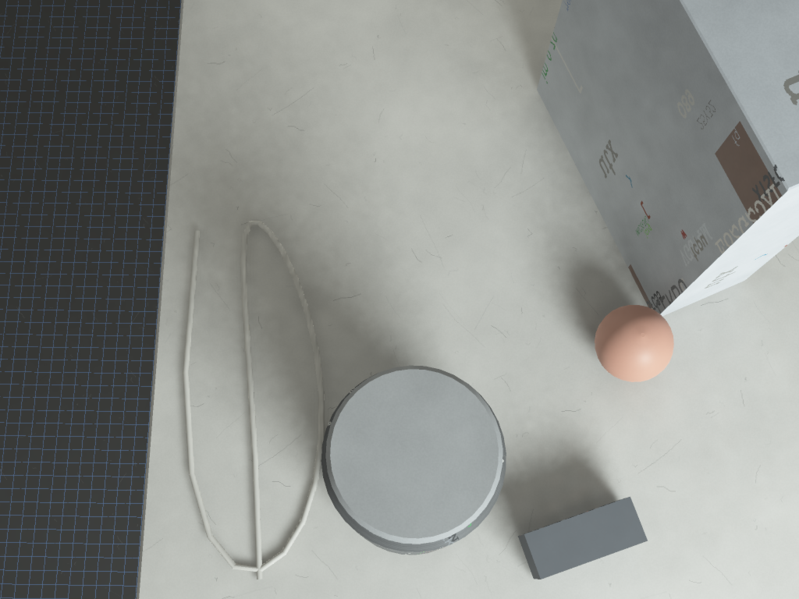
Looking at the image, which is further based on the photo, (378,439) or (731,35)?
(378,439)

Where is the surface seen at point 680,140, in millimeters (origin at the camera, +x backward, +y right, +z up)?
(-460, 127, 72)

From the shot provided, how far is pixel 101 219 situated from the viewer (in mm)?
1387

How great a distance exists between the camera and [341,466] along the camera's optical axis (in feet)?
1.412

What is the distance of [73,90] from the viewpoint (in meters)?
1.436

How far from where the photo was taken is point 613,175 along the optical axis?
1.836 feet

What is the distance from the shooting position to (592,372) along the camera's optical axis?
583mm

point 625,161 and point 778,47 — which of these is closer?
point 778,47

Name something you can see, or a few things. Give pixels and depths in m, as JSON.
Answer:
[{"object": "block", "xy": [582, 538], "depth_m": 0.531}]

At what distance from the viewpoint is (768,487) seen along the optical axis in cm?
56.7

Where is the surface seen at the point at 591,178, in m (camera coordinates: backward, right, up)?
(-0.596, 0.112, 0.071)

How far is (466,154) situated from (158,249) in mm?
844

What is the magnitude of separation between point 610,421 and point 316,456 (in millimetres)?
167

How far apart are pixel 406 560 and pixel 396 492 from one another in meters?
0.143

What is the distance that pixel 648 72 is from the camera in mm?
464

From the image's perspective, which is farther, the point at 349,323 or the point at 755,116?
the point at 349,323

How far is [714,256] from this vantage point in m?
0.476

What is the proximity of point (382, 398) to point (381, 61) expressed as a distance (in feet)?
0.895
